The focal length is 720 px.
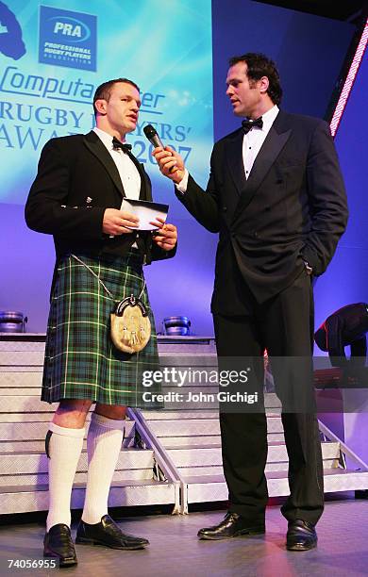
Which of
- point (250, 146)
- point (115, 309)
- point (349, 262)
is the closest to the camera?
point (115, 309)

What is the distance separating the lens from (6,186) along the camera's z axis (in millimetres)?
6320

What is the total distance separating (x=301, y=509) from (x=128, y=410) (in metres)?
1.60

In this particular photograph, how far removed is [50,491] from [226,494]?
3.79 feet

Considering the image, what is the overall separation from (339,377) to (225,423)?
5.16 ft

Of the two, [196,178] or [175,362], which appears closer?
[175,362]

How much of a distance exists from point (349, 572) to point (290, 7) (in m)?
7.29

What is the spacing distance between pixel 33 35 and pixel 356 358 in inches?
169

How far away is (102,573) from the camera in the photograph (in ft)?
6.72

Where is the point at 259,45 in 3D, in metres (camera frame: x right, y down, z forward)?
(0.82, -2.63, 7.76)

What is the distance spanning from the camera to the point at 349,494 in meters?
3.76

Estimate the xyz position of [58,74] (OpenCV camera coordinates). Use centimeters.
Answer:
(-113, -195, 649)

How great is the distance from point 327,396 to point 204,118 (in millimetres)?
3751

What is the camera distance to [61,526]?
7.33ft

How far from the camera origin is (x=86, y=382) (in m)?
2.30

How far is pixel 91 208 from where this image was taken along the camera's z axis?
2.38m

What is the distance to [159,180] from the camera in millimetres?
6805

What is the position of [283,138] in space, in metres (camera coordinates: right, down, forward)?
(0.38, -0.58, 2.74)

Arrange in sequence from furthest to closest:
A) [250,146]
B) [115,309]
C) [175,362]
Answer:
[175,362], [250,146], [115,309]

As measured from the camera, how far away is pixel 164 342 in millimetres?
6523

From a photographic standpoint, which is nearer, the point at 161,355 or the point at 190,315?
the point at 161,355

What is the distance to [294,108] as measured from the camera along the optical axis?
780 cm

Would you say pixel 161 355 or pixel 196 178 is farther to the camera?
pixel 196 178
